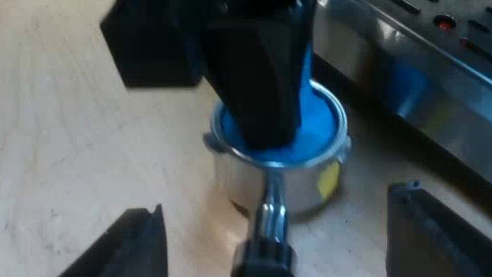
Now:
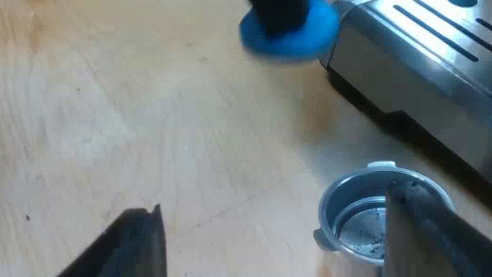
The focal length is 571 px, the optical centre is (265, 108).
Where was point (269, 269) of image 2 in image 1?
[144, 196]
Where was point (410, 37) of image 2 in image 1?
out of view
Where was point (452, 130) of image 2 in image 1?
[323, 38]
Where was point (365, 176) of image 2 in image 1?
hidden
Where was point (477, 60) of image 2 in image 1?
out of view
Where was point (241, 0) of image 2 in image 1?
out of view
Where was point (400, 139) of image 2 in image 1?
hidden
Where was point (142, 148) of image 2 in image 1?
out of view
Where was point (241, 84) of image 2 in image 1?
[105, 8]
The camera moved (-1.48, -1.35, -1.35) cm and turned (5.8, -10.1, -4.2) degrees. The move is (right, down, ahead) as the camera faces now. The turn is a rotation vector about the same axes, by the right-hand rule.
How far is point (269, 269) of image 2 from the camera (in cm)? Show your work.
In image 1: (144, 196)
Lens distortion: small
With the camera's turn undone = (144, 196) rotated by (-5.8, 10.1, 4.2) degrees = (237, 248)
Parallax in x = 237 - 269 = -32 px
Pixels from centre = 237 - 265 = -28 px
Depth = (focal length * move right - pixels from centre * move ahead) / parallax = (571 * (-1.48) - (-28) * (-1.35)) / (-32) = (-845.08 - 37.8) / (-32) = -882.88 / (-32) = 27.6 cm
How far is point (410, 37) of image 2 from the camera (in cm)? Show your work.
In image 1: out of view, so can't triangulate
Depth by eye ≈ 32.8 cm
